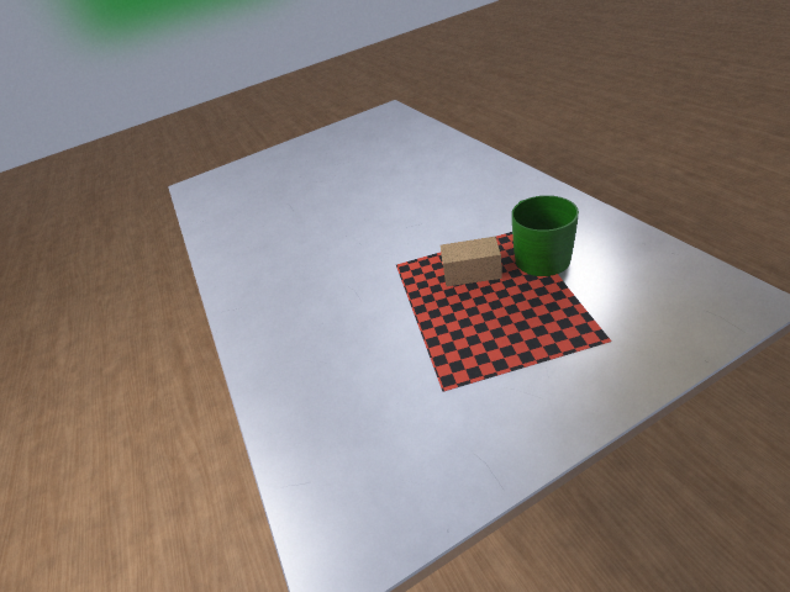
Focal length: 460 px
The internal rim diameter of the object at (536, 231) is 9.3 centimeters.
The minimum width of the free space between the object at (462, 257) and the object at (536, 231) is 2.6 centimeters.
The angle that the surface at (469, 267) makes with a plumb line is 0°.
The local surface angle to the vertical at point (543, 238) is 2°.
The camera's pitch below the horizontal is 41°.
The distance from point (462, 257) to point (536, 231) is 12.0 centimeters.
